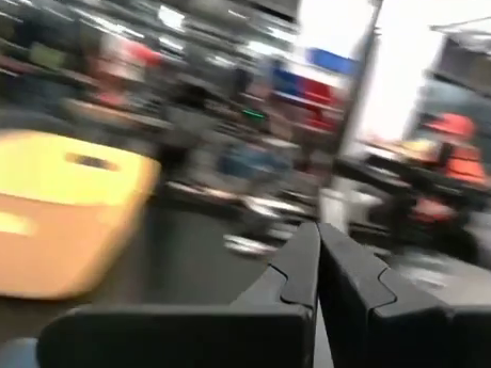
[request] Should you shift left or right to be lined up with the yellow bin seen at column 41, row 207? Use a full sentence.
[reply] Measured against the claw, the yellow bin seen at column 41, row 207 lies left.
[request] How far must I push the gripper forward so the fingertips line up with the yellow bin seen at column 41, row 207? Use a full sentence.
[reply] The forward distance from the fingertips along the approach axis to the yellow bin seen at column 41, row 207 is 22.6 cm.
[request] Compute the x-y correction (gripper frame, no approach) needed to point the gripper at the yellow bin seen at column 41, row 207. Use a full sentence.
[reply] Move the gripper 26.1 cm to the left and 9.3 cm down.
